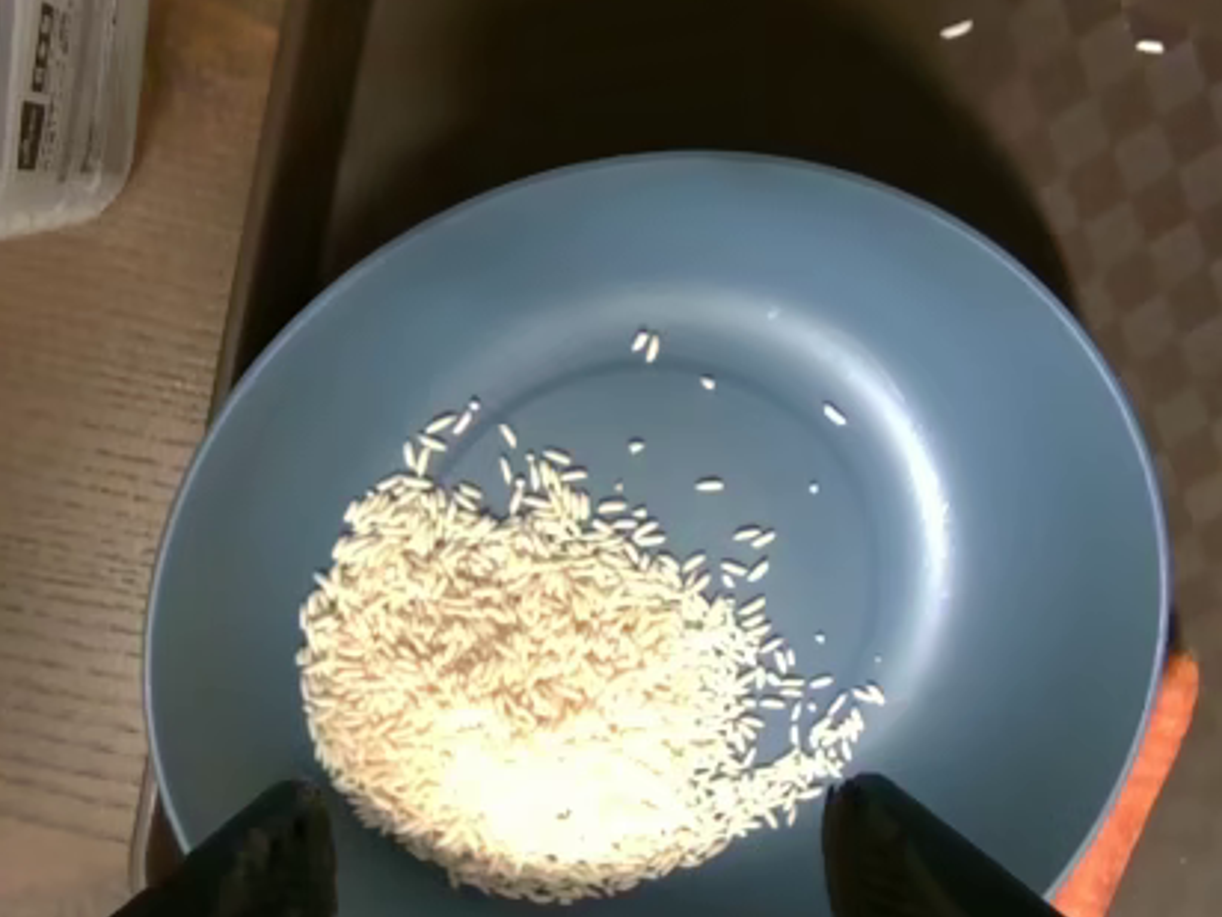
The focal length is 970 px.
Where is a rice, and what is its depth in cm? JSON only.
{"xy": [532, 675], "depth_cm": 22.2}
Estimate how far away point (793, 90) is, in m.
0.21
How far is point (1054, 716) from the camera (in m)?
0.21
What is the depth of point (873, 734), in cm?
24.5
